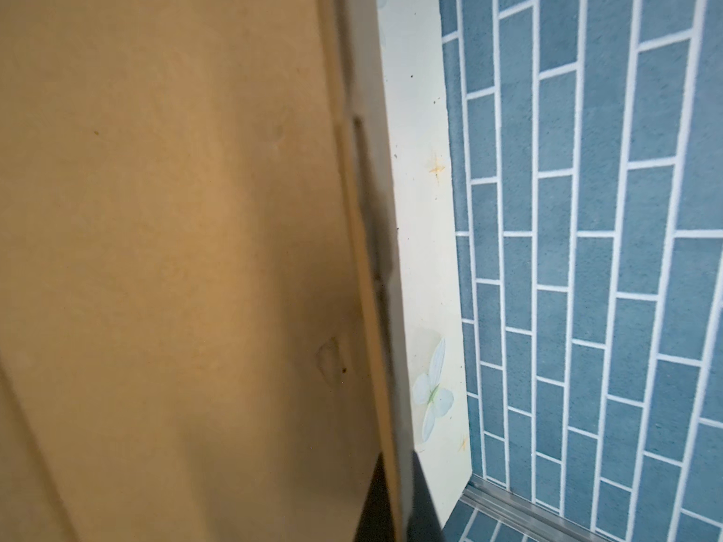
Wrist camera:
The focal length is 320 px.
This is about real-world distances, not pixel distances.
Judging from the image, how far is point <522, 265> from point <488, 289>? 0.059 metres
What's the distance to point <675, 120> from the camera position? 0.258 metres
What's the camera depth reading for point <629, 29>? 0.267 metres
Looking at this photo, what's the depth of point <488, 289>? 0.426 metres
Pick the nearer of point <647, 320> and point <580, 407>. Point <647, 320>
